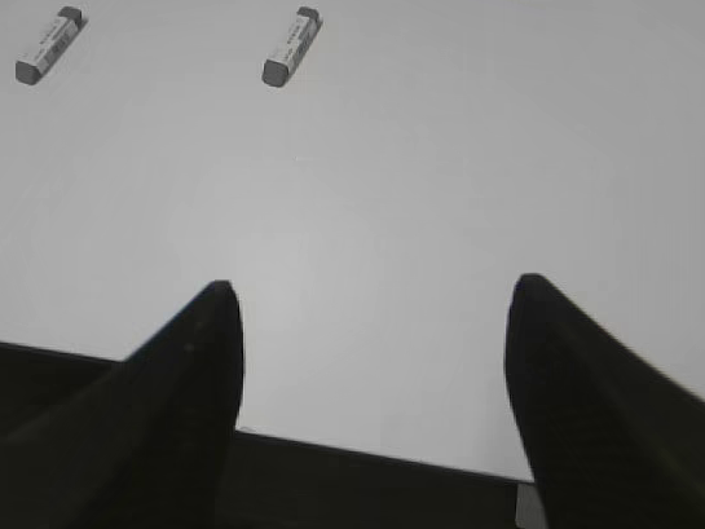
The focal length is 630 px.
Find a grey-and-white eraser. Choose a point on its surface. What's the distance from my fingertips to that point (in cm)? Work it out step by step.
Where the fingertips would meet: at (376, 328), depth ≈ 12.1 cm
Grey-and-white eraser: at (34, 64), depth ≈ 42.9 cm
Forward = object depth − fingertip depth = 42.9 − 12.1 = 30.8 cm
Right of the fingertips ≈ -23.2 cm
Down from the fingertips ≈ -11.3 cm
Straight-line distance = √(forward² + right² + down²) = √(30.8² + (-23.2)² + (-11.3)²) = 40.2 cm
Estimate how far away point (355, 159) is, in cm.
39.3
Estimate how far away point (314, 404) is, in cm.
32.2
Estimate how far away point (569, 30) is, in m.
0.435
